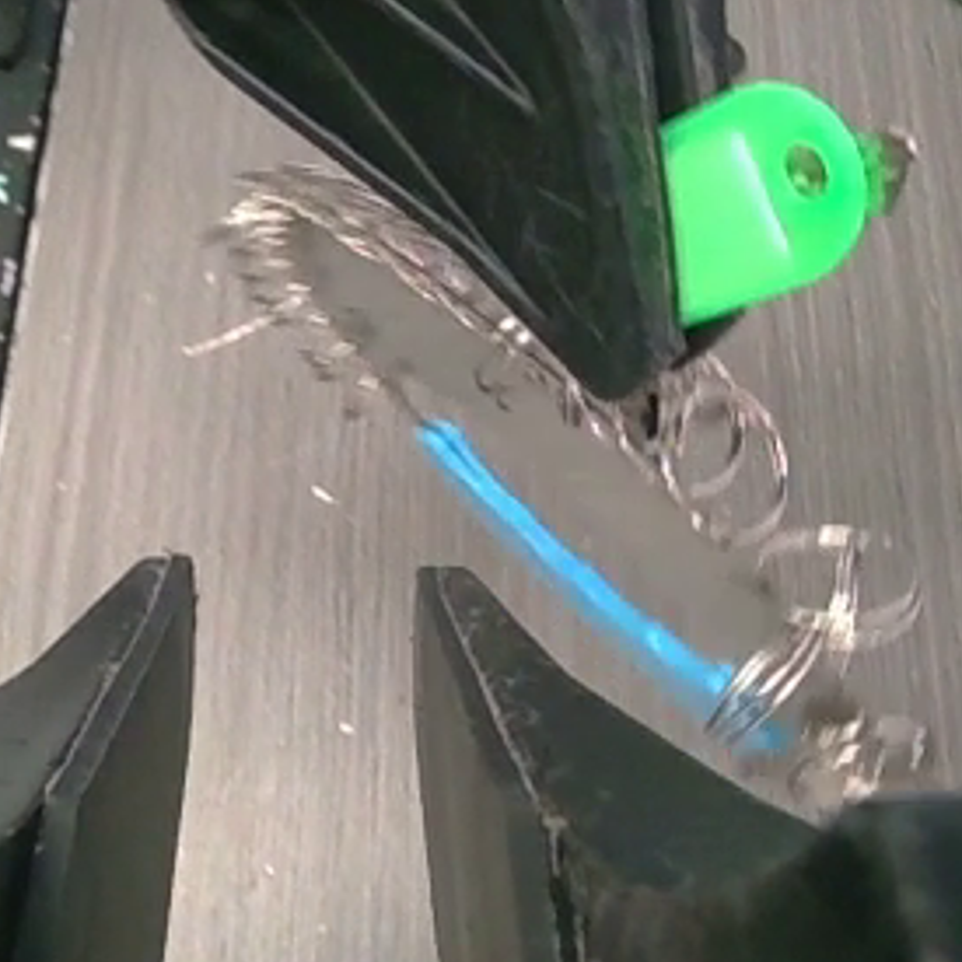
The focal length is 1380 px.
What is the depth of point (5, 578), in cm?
46.3
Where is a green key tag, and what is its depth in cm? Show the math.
Location: (771, 183)
Edges: (730, 91), (795, 287)
Span in pixels = √((795 − 730)² + (287 − 91)²) = 206 px
Actual span ≈ 2.2 cm
Depth = focal length × actual span ÷ span in pixels = 1380 × 2.2 ÷ 206 = 14.7 cm
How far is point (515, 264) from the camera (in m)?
0.173
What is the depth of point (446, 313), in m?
0.492
